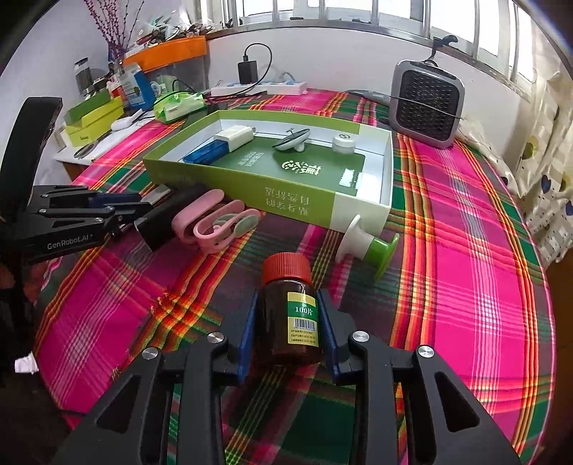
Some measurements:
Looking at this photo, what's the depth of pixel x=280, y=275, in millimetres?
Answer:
106 mm
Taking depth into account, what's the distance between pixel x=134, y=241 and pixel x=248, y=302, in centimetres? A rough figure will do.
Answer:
13 cm
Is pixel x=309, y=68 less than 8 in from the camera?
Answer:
No
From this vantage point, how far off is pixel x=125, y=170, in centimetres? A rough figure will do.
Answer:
25 cm
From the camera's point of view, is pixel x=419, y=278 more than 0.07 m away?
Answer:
Yes
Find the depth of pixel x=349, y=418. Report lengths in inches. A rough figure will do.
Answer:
3 in
